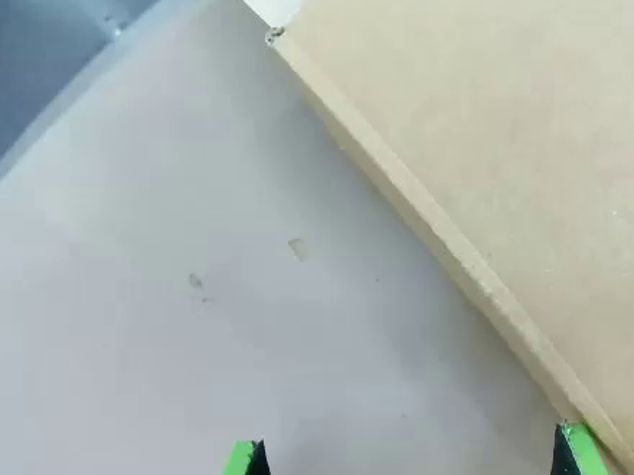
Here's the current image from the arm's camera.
How far off is the surface at (340, 301) from whoever took this picture, in m?
0.25 m.
Give me the range from the camera to the surface at (107, 449). Use m.
0.27 m.
If you stretched a string from the surface at (340, 301) straight to the surface at (198, 100), how long would it be, in m?
0.15 m.
How much distance separates the camera from the surface at (420, 202), in m?
0.15 m.
Report the point-to-point distance between the surface at (107, 449) and the surface at (515, 166). Use m.
0.27 m.
Note to self: check how much farther the surface at (152, 117) is from the camera than the surface at (574, 102). Use m.
0.19 m.
Need to know the nearer one: the surface at (198, 100) or the surface at (515, 166).
The surface at (515, 166).
How far is the surface at (574, 102) away from the surface at (420, 202), in m?
0.05 m.
